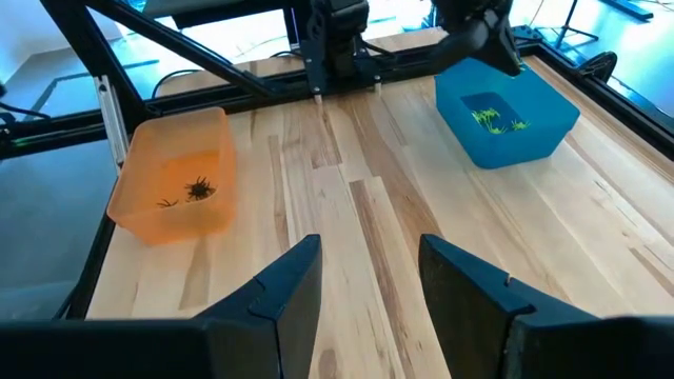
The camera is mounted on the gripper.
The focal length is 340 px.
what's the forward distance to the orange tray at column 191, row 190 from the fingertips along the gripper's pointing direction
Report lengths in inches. About 13.7 in.
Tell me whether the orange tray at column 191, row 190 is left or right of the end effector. Left.
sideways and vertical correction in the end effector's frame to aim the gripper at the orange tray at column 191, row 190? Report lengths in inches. 8.9 in to the left and 4.4 in down.
